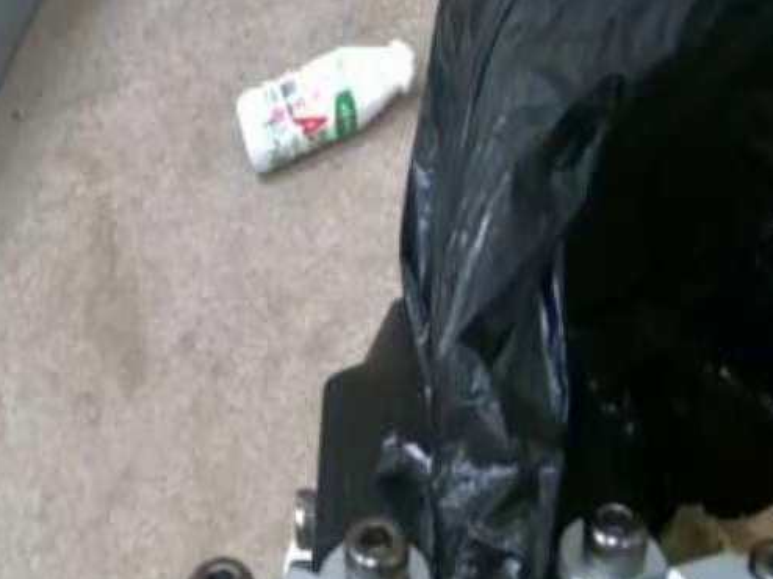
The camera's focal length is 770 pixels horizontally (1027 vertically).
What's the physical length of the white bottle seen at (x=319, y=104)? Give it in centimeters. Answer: 14.5 cm
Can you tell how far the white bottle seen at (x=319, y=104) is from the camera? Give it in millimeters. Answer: 600 mm
